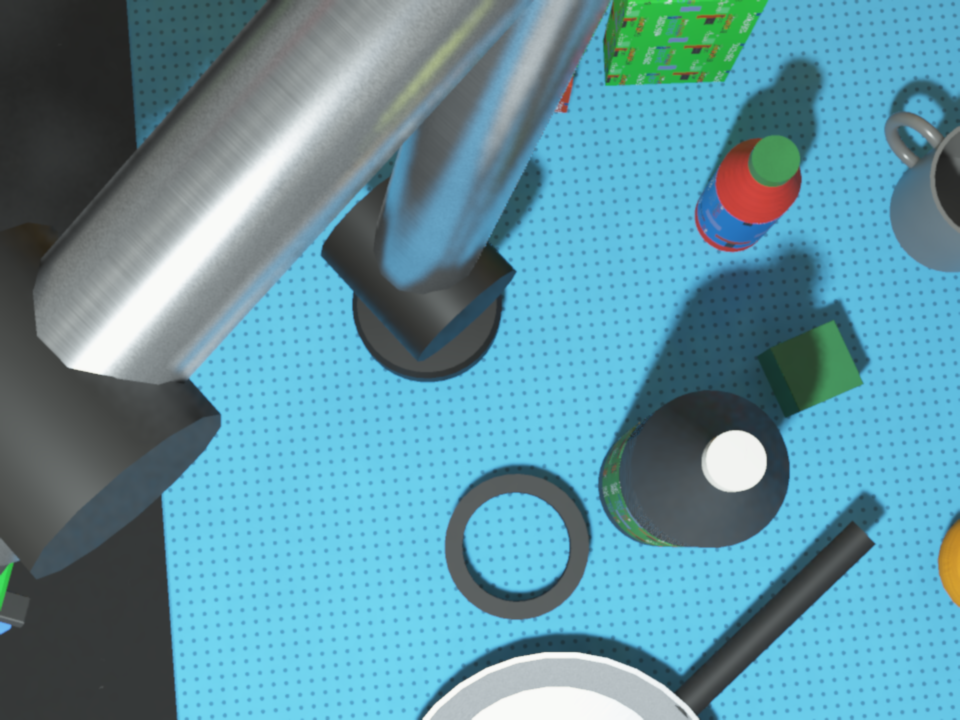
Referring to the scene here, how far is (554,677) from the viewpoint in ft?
3.291

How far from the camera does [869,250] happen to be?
106.0 centimetres

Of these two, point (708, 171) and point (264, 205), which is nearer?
point (264, 205)

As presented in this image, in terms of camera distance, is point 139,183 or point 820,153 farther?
point 820,153

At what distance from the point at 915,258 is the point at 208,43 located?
544mm

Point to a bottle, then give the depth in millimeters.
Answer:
[749,193], 931 millimeters

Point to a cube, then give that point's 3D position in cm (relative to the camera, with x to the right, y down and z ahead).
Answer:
(809, 369), at (22.7, 0.7, 99.9)

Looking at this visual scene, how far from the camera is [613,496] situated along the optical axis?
3.062 ft

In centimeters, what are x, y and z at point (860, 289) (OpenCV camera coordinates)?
(27.7, -5.1, 105.6)

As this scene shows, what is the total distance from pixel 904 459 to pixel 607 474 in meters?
0.234

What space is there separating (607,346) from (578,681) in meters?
0.238

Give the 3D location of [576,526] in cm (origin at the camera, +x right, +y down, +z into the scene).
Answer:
(6.7, 11.6, 101.0)

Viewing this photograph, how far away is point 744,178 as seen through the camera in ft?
3.042

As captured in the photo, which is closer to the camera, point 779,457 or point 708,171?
point 779,457

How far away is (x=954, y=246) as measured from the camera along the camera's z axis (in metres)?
0.990

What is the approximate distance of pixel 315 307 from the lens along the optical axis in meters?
1.053

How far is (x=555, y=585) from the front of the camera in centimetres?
100.6

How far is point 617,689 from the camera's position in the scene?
3.287 ft

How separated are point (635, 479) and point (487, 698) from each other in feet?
0.895
